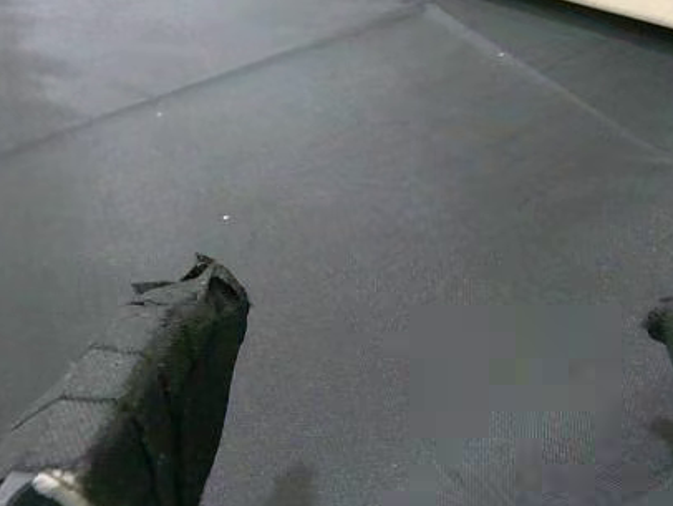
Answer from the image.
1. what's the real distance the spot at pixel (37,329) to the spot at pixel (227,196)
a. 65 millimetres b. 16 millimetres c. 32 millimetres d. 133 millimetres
a
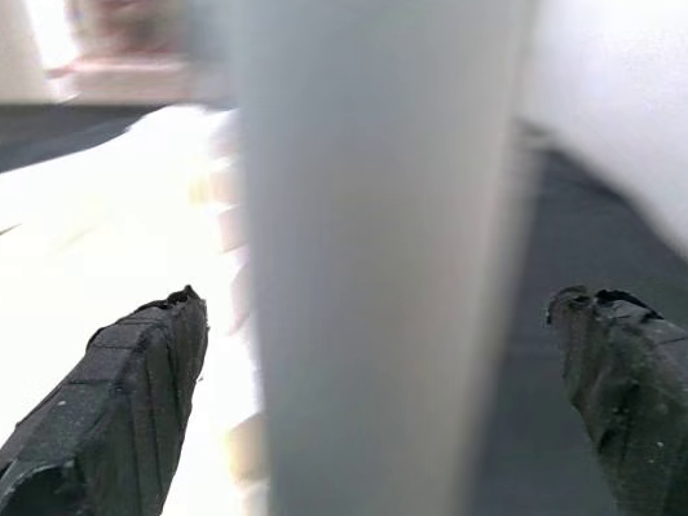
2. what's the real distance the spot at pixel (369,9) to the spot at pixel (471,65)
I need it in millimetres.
16 millimetres
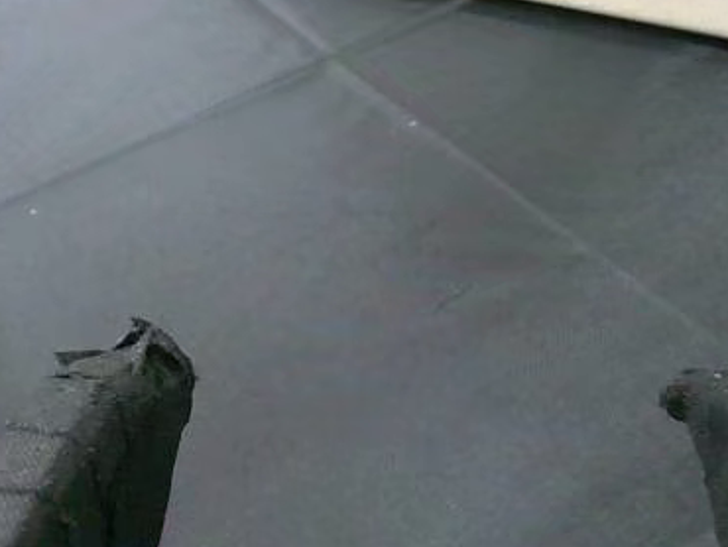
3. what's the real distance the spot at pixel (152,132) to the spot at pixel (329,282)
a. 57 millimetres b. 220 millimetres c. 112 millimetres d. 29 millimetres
c
